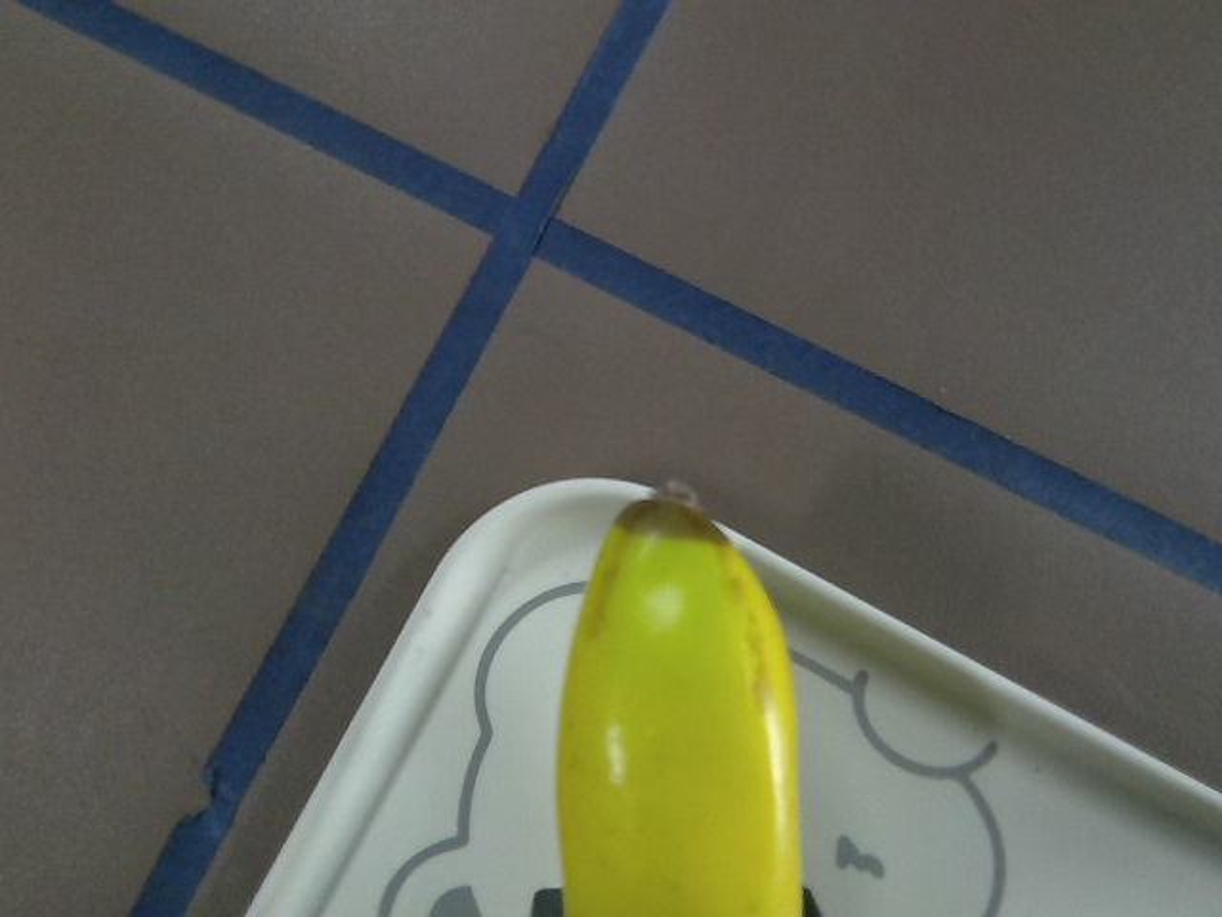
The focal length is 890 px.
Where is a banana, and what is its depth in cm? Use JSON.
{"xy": [676, 749], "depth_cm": 13.0}
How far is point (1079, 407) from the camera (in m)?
0.188
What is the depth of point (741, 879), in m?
0.127
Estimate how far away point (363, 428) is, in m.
0.189
